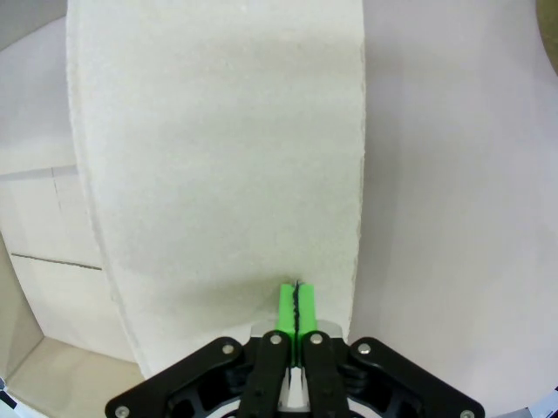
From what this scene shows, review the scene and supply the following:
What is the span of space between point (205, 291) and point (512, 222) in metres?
0.223

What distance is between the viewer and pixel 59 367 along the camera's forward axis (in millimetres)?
266

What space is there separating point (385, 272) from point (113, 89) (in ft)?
0.676

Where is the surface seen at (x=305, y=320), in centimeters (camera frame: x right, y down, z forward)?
(1.0, 4.1, 11.8)

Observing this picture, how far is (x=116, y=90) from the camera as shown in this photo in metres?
0.105

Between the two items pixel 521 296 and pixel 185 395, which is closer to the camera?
pixel 185 395

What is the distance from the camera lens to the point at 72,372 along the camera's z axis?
0.865ft

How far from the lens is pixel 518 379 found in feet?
0.845

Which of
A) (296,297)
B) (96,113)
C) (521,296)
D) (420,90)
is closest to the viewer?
(96,113)

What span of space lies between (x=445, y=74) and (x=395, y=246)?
12.3 cm

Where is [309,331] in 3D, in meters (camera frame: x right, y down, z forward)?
(0.011, 0.043, 0.111)

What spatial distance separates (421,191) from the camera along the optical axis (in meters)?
0.194

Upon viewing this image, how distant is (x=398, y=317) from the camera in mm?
234

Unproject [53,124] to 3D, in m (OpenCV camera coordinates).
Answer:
(-0.184, -0.076, 0.197)

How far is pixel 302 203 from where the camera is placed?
0.439 feet

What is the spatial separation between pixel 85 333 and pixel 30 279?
0.090 m

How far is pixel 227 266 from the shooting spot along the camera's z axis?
14.1cm

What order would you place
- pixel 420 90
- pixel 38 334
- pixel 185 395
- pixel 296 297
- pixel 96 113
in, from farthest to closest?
pixel 38 334 > pixel 420 90 > pixel 296 297 > pixel 96 113 > pixel 185 395

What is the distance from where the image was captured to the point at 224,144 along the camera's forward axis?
0.398 ft

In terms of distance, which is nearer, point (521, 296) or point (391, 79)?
point (391, 79)

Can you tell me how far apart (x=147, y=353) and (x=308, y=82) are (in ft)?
0.527

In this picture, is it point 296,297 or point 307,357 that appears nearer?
point 307,357

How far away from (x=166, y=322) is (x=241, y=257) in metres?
0.055
